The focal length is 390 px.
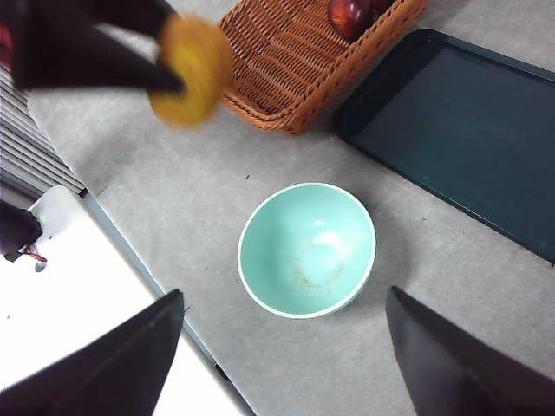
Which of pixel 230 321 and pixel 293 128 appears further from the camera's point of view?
pixel 293 128

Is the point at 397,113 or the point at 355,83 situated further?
the point at 355,83

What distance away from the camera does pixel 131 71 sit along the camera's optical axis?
19.4 centimetres

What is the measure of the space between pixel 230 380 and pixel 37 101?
1.910 feet

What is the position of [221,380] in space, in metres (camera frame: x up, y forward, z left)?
(-0.159, 0.360, 0.058)

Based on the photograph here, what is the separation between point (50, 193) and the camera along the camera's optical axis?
21.37 inches

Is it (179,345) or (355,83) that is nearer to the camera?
(179,345)

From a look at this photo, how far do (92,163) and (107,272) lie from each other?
17.6 cm

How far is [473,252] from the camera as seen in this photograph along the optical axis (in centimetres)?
33.0

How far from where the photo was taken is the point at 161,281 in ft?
1.39

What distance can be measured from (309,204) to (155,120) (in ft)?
0.95

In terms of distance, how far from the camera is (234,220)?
0.43 m

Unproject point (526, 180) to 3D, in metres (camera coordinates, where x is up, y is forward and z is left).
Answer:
(0.023, 0.337, -0.208)

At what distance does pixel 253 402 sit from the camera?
338mm

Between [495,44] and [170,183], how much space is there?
1.289 feet

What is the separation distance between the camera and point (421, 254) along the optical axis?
0.34 meters

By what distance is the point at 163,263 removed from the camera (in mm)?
432

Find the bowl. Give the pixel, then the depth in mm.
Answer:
(305, 250), 380 mm
